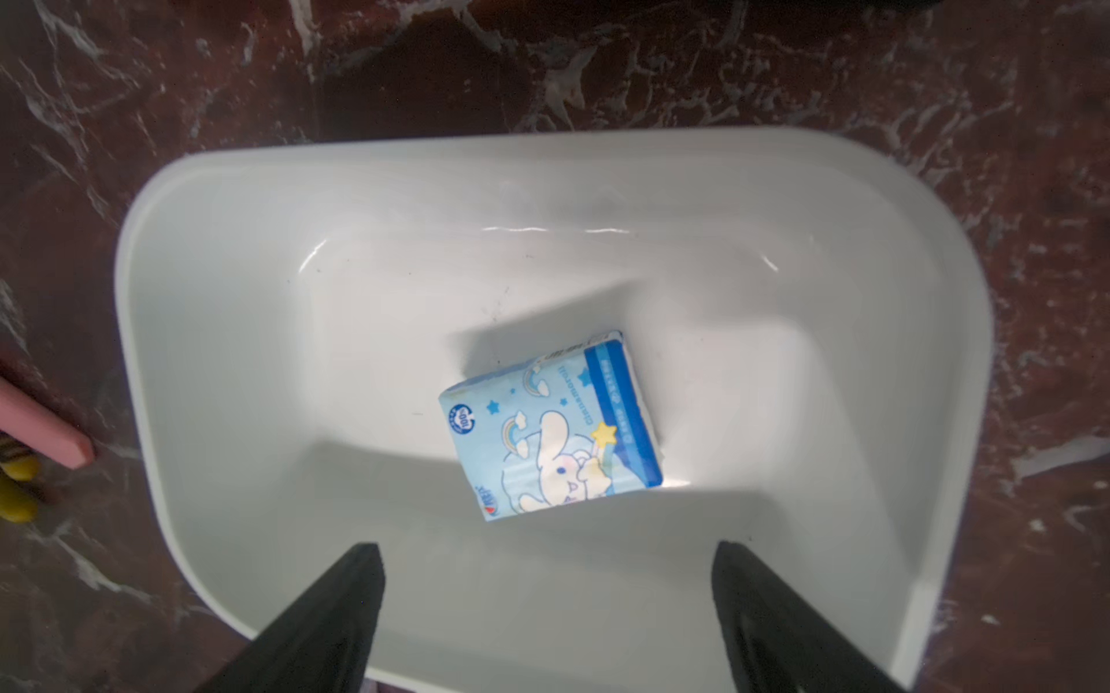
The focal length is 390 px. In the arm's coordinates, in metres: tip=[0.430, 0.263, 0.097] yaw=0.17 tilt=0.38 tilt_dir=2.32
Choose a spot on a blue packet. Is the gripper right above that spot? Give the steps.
Blue packet: at (552, 425)
Where the gripper would land: (576, 471)
Error right in the picture ≈ -0.008 m
Error up in the picture ≈ 0.016 m
Picture right, in the arm's axes = (cos(yaw), sin(yaw)) = (cos(0.17), sin(0.17)) = (0.986, 0.169)
Picture up, in the arm's axes = (-sin(yaw), cos(yaw)) = (-0.169, 0.986)
Move = error right * picture right + error up * picture up = -0.008 * (0.986, 0.169) + 0.016 * (-0.169, 0.986) = (-0.011, 0.014) m
Goal = tip + move = (0.430, 0.263) + (-0.011, 0.014) = (0.419, 0.277) m
Distance to move = sqrt((-0.011)^2 + 0.014^2) = 0.018 m
Lined up (within 0.02 m)? 0.018 < 0.02, so yes
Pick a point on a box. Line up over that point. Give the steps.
Box: at (240, 289)
Where the gripper would land: (576, 471)
Error right in the picture ≈ -0.151 m
Error up in the picture ≈ 0.059 m
Picture right, in the arm's axes = (cos(yaw), sin(yaw)) = (cos(0.17), sin(0.17)) = (0.986, 0.169)
Picture up, in the arm's axes = (-sin(yaw), cos(yaw)) = (-0.169, 0.986)
Move = error right * picture right + error up * picture up = -0.151 * (0.986, 0.169) + 0.059 * (-0.169, 0.986) = (-0.159, 0.033) m
Goal = tip + move = (0.430, 0.263) + (-0.159, 0.033) = (0.271, 0.296) m
Distance to move = sqrt((-0.159)^2 + 0.033^2) = 0.162 m
Lined up to begin with (within 0.02 m)? 0.162 >= 0.02, so no
